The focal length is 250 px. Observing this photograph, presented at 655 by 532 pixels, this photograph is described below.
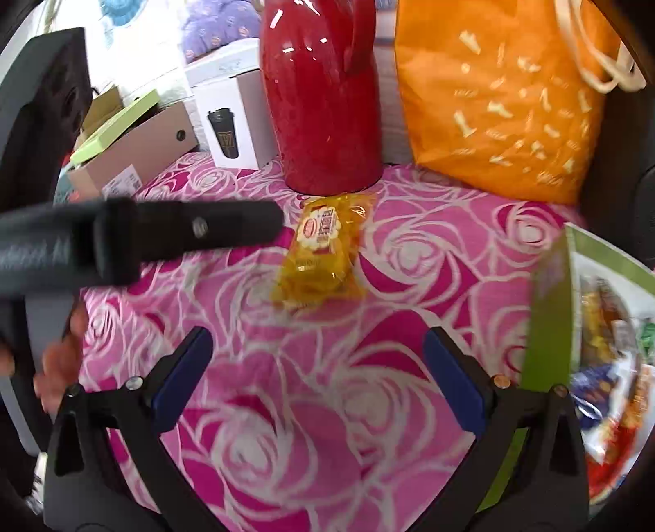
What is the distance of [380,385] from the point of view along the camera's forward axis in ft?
0.486

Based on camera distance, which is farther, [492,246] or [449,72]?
[492,246]

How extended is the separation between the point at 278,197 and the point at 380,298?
6.64 inches

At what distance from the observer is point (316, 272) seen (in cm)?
17.3

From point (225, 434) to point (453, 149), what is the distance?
0.303m

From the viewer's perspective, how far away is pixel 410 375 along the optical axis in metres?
0.148

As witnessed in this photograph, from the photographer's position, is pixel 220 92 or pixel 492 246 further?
pixel 220 92

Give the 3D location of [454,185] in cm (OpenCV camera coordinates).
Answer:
(15.7, -8.3, 24.7)

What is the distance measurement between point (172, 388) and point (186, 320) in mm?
145

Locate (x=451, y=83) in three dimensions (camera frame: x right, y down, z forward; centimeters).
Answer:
(11.7, -15.1, 15.6)

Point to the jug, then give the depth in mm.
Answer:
(327, 94), 208 mm

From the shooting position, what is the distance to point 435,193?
246mm

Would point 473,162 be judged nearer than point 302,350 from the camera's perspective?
No

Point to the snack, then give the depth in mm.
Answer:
(321, 250), 172 mm

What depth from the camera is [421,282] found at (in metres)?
0.189

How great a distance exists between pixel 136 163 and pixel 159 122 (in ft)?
0.316

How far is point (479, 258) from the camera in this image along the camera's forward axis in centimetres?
18.9

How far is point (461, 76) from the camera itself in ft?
0.486

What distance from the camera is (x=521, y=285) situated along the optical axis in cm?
16.4

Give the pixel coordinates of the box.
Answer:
(550, 323)
